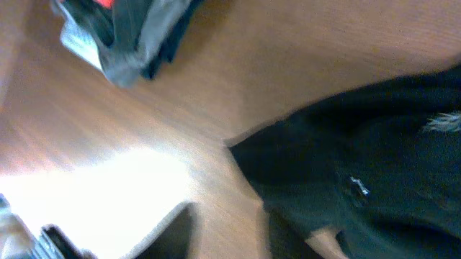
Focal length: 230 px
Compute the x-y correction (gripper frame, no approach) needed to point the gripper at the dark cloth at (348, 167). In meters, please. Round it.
Right by 0.12 m, down by 0.06 m
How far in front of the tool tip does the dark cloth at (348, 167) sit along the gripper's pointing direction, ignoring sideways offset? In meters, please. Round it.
0.13 m
